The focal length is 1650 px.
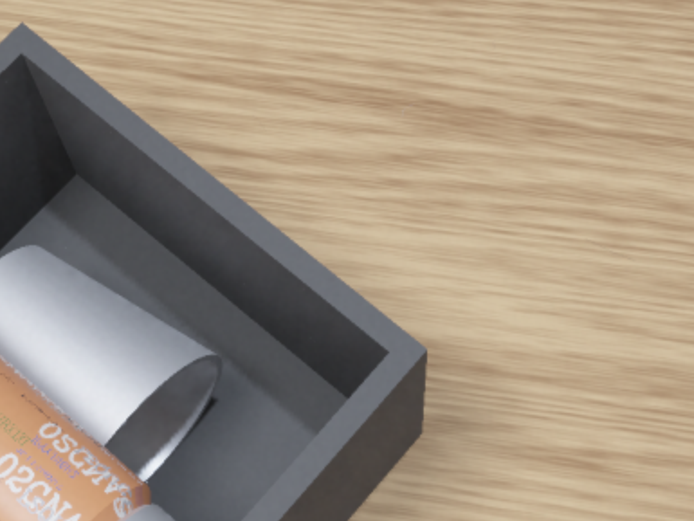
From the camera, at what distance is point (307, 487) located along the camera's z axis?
0.56m

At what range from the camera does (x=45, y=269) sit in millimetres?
647

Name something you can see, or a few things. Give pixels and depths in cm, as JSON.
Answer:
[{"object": "cup", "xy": [94, 354], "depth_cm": 62.0}]

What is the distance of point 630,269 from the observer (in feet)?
2.34

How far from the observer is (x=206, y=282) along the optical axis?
0.71 meters
